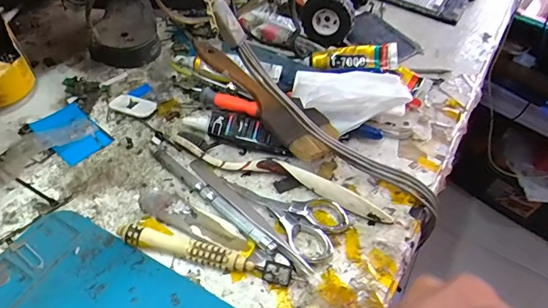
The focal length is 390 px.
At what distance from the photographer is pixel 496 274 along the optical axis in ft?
3.989

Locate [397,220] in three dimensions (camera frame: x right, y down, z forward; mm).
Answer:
(92, 49, 293)

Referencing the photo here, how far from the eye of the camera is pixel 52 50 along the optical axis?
0.399 meters

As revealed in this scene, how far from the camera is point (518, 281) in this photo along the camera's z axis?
1.191 m

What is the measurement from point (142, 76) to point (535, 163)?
1219mm

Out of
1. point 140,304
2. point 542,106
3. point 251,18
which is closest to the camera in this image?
point 140,304

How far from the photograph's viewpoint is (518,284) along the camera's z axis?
46.81 inches

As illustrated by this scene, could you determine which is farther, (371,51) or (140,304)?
(371,51)

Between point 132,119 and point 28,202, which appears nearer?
point 28,202

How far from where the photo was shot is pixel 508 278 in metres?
1.205

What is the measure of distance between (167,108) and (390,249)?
224 millimetres

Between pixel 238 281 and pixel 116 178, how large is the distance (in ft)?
0.412

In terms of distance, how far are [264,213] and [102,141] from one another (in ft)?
0.489

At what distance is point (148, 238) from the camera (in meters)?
0.258

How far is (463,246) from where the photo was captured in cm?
124.3

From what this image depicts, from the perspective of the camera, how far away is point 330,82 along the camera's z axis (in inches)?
12.74

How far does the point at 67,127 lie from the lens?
32.3 centimetres

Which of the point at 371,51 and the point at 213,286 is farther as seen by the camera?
the point at 371,51

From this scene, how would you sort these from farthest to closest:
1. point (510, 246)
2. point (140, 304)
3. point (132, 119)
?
point (510, 246)
point (132, 119)
point (140, 304)

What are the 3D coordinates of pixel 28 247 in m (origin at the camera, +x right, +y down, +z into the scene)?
(-0.162, 0.062, 0.259)

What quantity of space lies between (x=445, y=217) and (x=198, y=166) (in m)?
1.181

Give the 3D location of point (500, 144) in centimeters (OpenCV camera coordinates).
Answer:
(67.7, -2.9, 117.1)

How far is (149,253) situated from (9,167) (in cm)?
13.5
